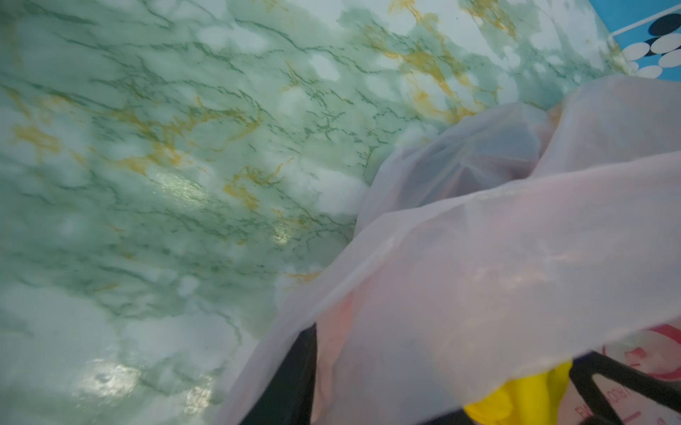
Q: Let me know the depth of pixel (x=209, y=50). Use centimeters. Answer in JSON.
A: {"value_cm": 11.1}
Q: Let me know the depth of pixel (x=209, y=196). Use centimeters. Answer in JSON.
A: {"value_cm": 11.1}
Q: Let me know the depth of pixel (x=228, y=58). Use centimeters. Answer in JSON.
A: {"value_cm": 11.5}
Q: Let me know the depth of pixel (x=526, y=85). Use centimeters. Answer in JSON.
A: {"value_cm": 20.4}
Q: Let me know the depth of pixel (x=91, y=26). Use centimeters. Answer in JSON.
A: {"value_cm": 9.5}
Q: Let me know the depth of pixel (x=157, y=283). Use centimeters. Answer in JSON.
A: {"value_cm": 10.3}
